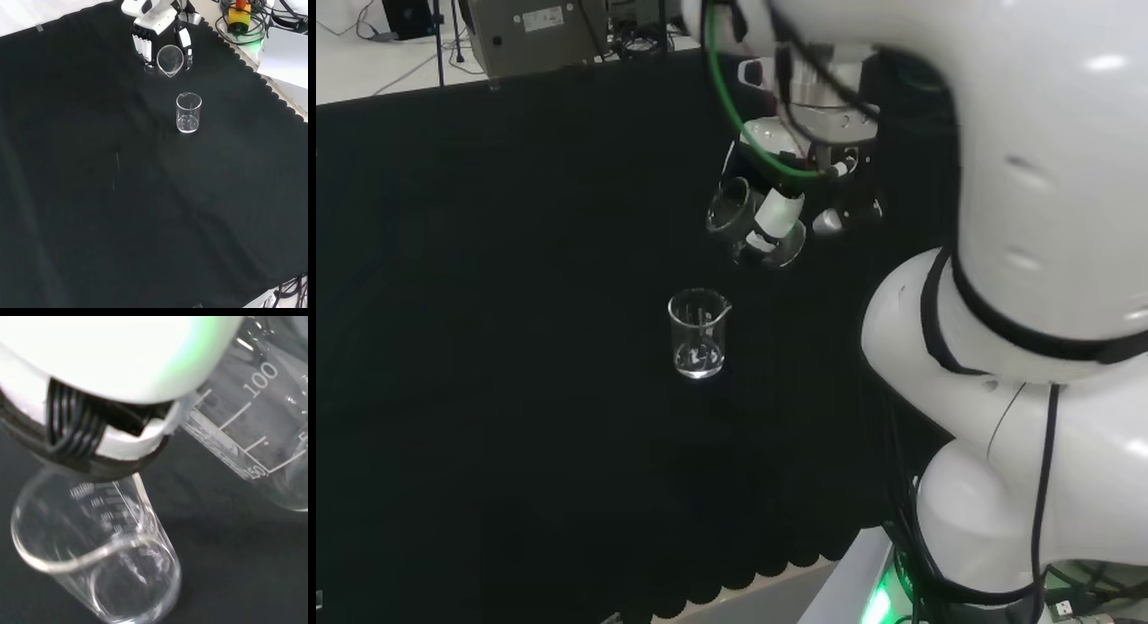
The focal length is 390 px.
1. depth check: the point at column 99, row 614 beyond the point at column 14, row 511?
No
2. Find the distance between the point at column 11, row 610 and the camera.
Approximately 28.9cm
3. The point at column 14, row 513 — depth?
Approximately 34.3cm
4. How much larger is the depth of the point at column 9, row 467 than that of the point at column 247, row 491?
Approximately 9.1cm
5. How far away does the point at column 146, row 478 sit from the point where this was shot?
Approximately 33.0cm
